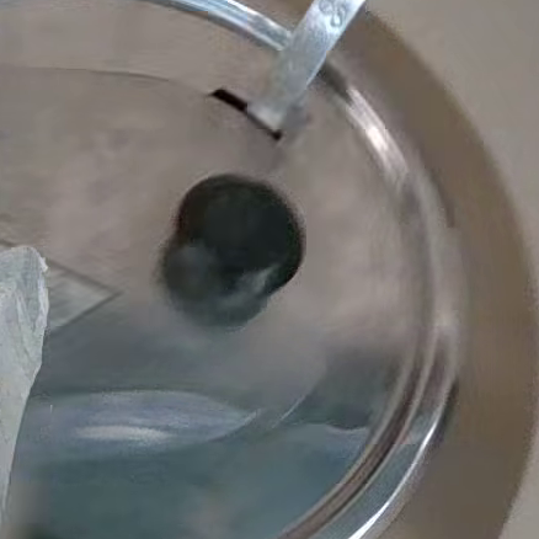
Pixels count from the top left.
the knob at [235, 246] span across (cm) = 4.1
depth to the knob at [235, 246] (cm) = 25.6
